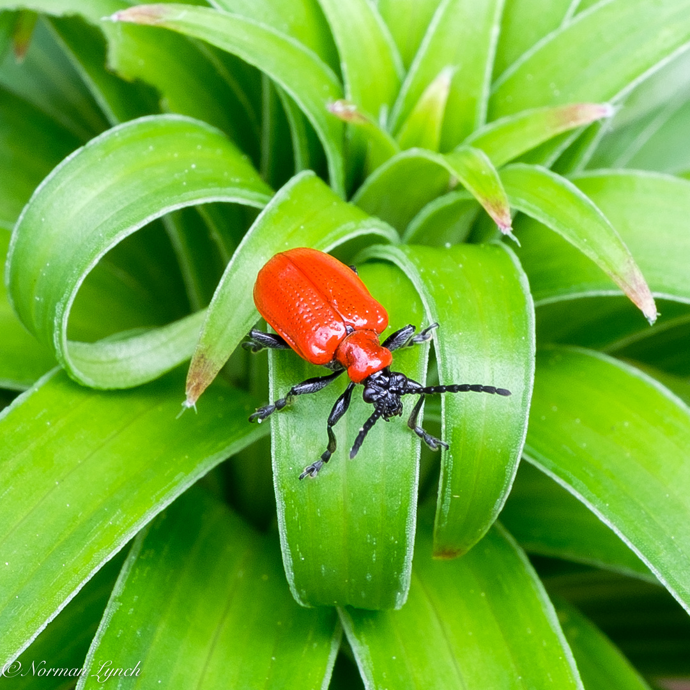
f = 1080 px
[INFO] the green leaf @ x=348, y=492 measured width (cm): 0.5
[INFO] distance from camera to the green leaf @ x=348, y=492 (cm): 3.7
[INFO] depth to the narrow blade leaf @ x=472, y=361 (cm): 3.8
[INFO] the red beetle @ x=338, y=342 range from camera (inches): 1.7
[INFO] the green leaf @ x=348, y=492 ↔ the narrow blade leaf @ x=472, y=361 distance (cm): 0.6
